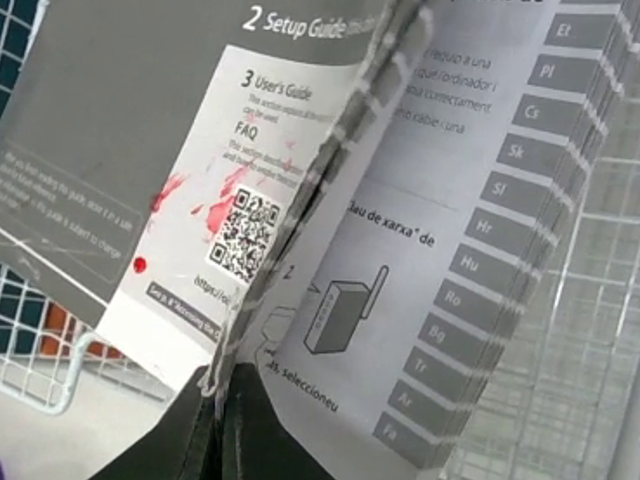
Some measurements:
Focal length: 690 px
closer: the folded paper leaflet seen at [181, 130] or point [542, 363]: the folded paper leaflet seen at [181, 130]
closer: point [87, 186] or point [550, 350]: point [87, 186]
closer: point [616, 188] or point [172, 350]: point [172, 350]
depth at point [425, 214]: 161 mm
